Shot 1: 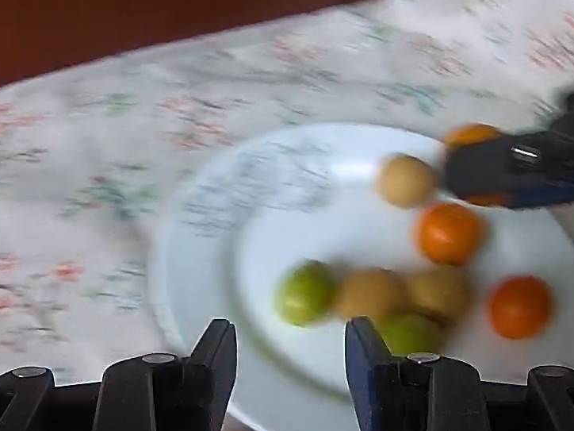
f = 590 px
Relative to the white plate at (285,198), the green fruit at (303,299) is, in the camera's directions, 8 mm right, 40 mm down and 65 mm back.
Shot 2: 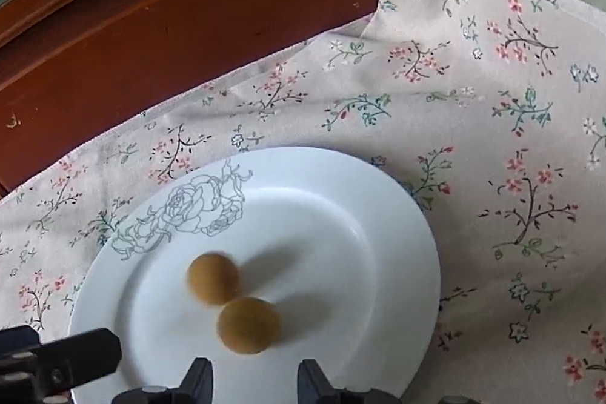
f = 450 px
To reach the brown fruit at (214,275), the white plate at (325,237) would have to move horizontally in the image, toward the left.
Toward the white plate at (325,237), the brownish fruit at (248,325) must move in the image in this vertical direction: up.
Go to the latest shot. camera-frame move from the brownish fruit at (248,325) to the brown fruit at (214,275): 18 mm left, 21 mm up and 35 mm forward
